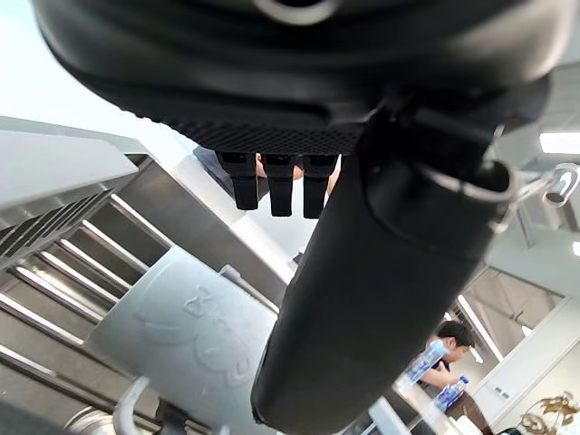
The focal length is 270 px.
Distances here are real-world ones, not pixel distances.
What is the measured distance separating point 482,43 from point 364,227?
30 millimetres

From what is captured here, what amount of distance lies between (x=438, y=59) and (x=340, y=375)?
6.8cm

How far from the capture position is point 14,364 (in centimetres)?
15.8

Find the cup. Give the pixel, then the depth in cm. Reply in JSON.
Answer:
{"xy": [180, 327], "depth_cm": 15.3}

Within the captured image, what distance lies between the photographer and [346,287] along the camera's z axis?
55 mm

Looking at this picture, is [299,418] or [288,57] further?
[299,418]

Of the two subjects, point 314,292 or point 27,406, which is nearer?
point 314,292

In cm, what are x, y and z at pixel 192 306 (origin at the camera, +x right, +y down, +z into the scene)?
(-6.6, 4.6, 16.1)

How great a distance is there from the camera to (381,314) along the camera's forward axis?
56mm

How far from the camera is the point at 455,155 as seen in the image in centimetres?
4.4

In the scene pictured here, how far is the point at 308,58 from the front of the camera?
0.130 ft

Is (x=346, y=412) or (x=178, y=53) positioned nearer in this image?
(x=178, y=53)

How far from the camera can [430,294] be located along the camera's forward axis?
5.2 centimetres

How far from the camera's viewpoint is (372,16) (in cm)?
3.6

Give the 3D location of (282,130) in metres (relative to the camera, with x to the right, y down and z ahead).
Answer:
(-0.005, -0.024, 0.064)

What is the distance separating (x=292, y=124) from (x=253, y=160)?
7.9cm

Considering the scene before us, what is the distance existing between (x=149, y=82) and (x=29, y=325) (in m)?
0.228

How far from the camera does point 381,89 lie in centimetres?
4.4
